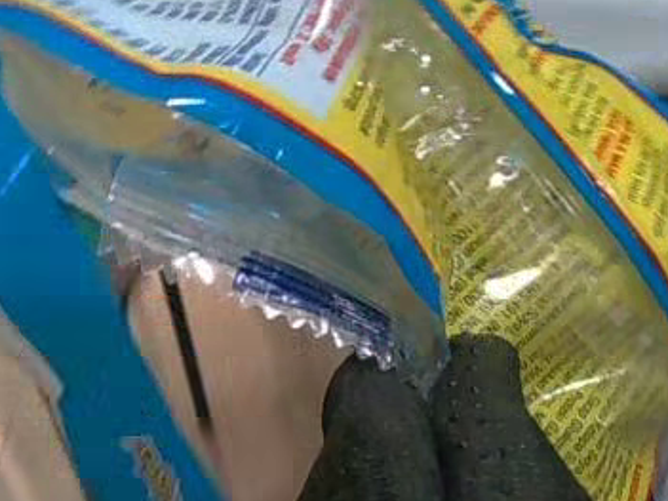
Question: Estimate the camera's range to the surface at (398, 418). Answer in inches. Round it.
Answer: Around 3 in

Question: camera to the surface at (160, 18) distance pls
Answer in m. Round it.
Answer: Around 0.11 m

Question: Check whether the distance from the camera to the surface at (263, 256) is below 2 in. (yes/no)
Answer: No

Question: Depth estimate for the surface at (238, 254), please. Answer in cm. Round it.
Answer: Around 10 cm

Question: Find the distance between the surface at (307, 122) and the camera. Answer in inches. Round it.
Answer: Around 4 in

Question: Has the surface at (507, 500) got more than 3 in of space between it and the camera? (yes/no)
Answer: No

